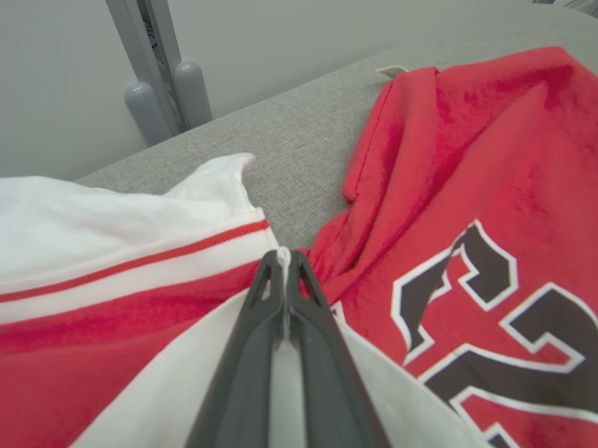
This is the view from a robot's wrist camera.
distance camera to the surface at column 331, row 272:
12 centimetres
the surface at column 27, row 51 camera depth:
27 centimetres
the surface at column 165, row 227 depth value:
13 centimetres
far object the surface at column 420, row 270 vs the surface at column 36, row 25:
the surface at column 36, row 25
